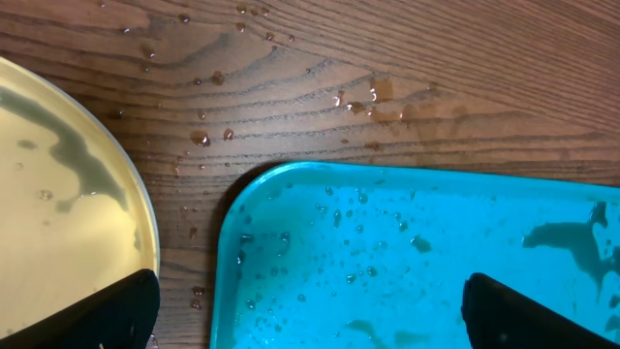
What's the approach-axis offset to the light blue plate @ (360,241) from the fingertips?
About 0.097m

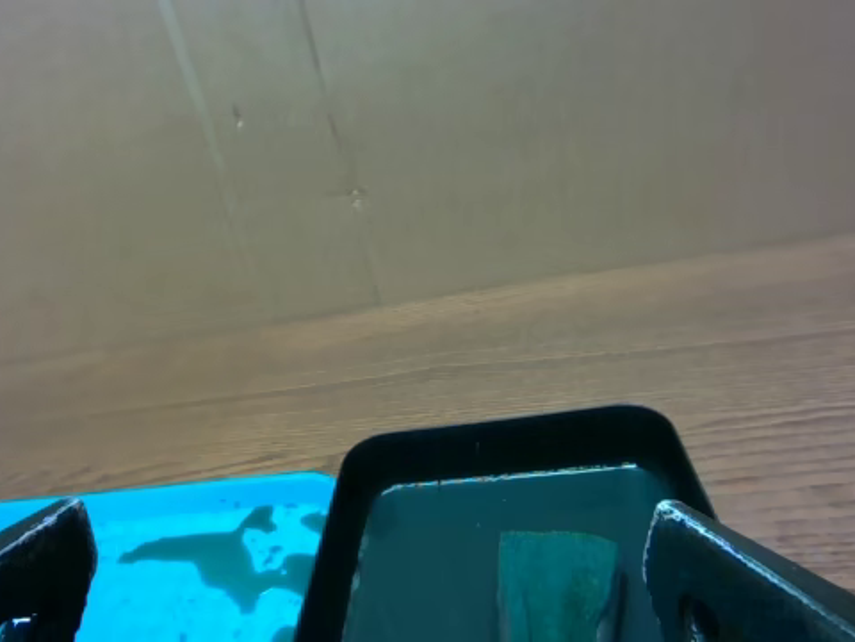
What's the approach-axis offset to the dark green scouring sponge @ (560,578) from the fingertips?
About 0.111m

